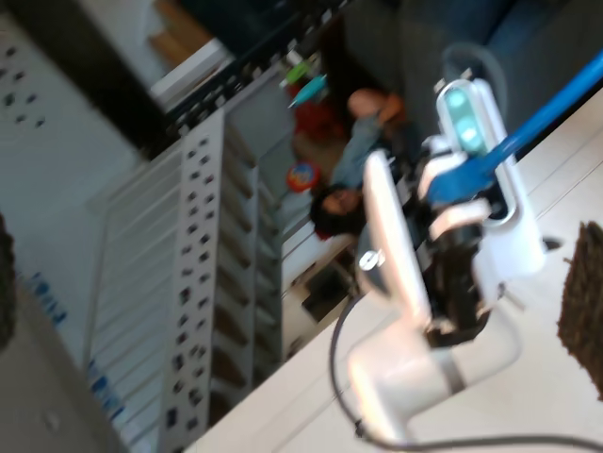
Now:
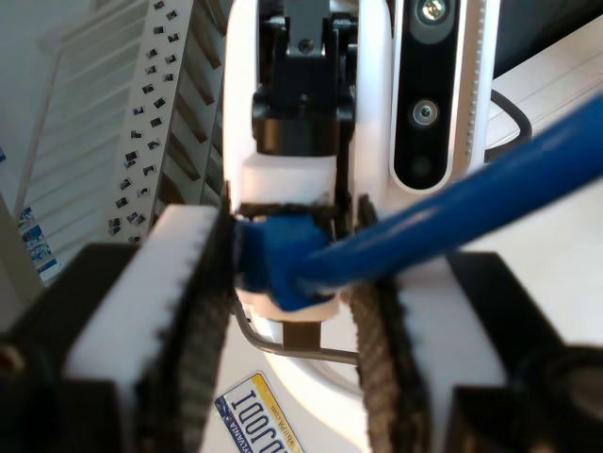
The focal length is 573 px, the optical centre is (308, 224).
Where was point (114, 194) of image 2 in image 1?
[173, 333]
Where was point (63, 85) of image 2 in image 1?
[114, 239]
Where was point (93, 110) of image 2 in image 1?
[144, 257]
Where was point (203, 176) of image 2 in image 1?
[253, 299]
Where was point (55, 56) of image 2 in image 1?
[104, 214]
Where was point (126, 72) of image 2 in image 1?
[170, 217]
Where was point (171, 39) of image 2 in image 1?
[206, 180]
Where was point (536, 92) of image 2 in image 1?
[554, 170]
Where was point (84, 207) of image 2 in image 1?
[146, 350]
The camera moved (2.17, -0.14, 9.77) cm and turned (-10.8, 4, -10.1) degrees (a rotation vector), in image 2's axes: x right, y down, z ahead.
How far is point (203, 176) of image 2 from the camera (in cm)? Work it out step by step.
Match in image 1: (253, 299)
Lens distortion: small
With the camera's turn undone = (253, 299) rotated by (10.8, -4, 10.1) degrees = (210, 177)
Shift in x = 210 − 203 = 7 px, too small to triangulate
Depth by eye ≈ 381.6 cm
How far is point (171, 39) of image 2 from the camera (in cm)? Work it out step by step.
Match in image 1: (206, 180)
Lens distortion: small
With the camera's turn undone = (206, 180) rotated by (10.8, -4, 10.1) degrees = (179, 45)
Shift in x = 179 − 171 = 8 px, too small to triangulate
Depth by eye ≈ 317.4 cm
